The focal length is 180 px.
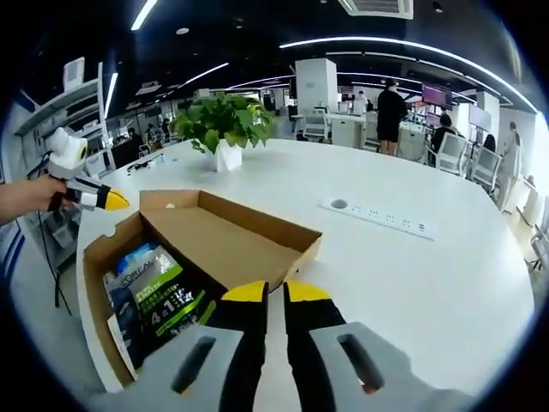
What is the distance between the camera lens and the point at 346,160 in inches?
26.96

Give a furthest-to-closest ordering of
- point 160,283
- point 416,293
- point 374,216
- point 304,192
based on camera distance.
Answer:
point 304,192
point 374,216
point 416,293
point 160,283

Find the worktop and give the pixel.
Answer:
[429,283]

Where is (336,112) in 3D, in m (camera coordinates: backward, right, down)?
(-4.765, 1.865, -2.728)

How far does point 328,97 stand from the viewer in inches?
173.02

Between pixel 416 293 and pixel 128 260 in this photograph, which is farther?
pixel 128 260

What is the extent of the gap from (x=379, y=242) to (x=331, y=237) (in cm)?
9.5

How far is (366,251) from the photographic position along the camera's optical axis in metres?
0.277

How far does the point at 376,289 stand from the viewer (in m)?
0.210

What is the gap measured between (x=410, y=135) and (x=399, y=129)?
20.3 centimetres

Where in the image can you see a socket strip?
(377, 216)

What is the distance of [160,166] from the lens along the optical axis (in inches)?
34.46

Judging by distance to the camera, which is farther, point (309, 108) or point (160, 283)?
point (309, 108)

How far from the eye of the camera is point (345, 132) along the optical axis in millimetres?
2640

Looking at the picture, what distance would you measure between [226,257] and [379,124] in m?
2.728

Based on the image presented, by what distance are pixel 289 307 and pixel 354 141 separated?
121.54 inches

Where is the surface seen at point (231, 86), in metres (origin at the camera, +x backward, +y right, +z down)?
(-5.294, -1.548, -4.124)

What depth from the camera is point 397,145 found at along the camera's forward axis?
82.40 inches

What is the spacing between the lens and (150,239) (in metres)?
0.278
